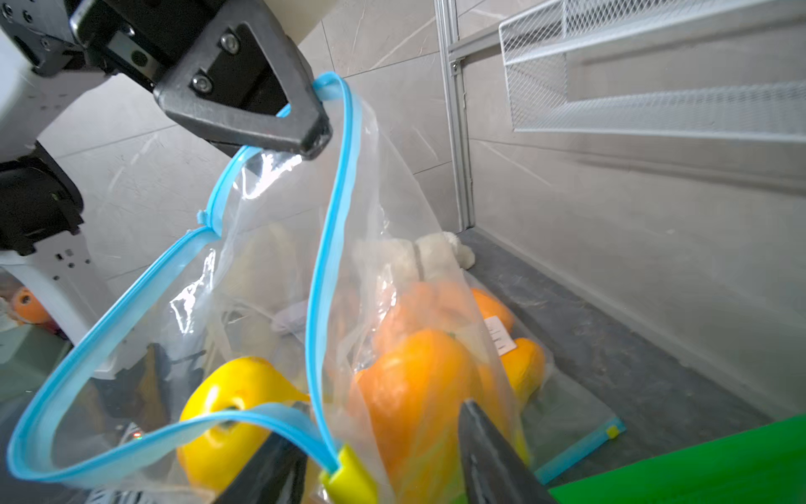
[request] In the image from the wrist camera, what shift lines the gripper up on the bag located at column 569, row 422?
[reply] Correction is 0.21 meters to the right and 0.22 meters down.
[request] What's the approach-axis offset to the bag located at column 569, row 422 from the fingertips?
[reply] That'd be 0.15 meters.
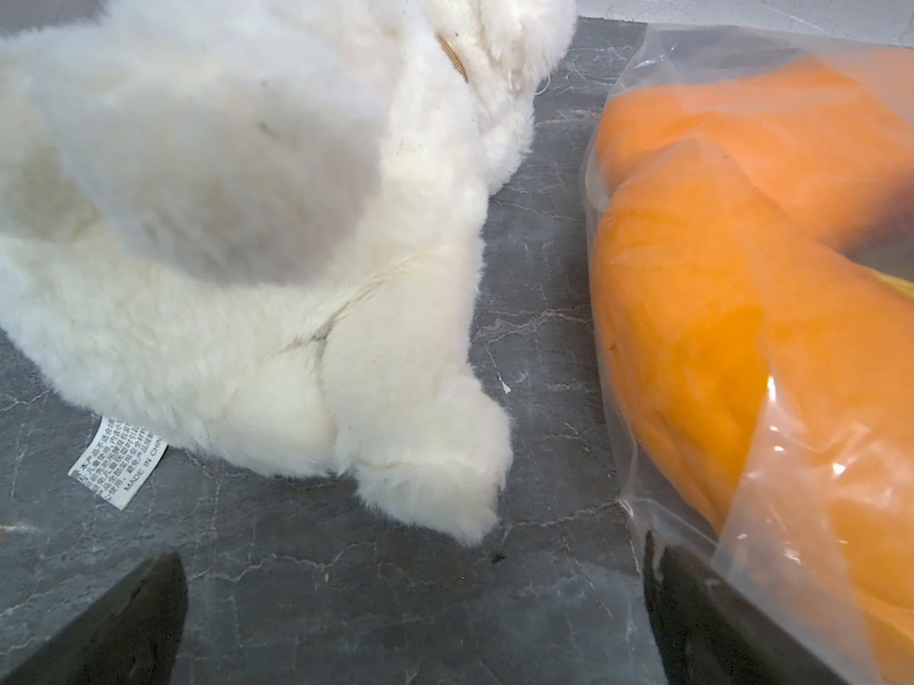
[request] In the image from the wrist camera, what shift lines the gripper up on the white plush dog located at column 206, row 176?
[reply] Correction is 0.03 meters to the left and 0.07 meters up.
